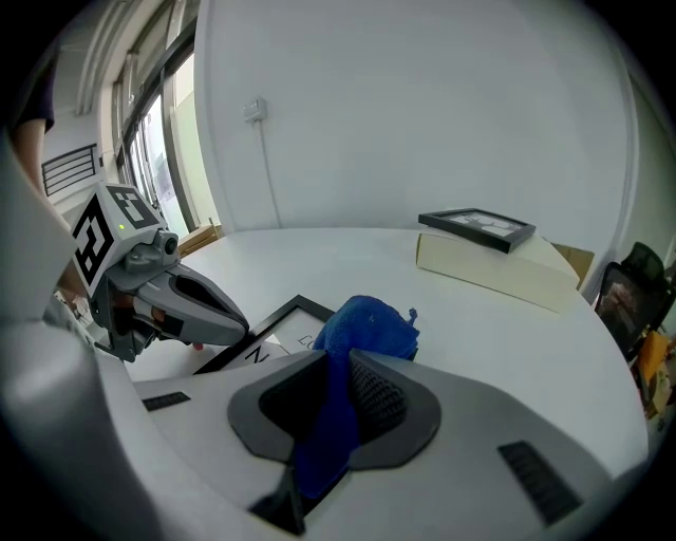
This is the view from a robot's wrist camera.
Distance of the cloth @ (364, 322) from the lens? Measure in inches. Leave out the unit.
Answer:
4.7
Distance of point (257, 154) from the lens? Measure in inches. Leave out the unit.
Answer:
20.7
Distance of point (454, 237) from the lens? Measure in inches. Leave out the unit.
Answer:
7.6
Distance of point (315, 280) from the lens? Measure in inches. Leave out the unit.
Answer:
10.1
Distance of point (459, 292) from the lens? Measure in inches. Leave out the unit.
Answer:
7.2
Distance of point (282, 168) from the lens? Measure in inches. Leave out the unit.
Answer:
21.1
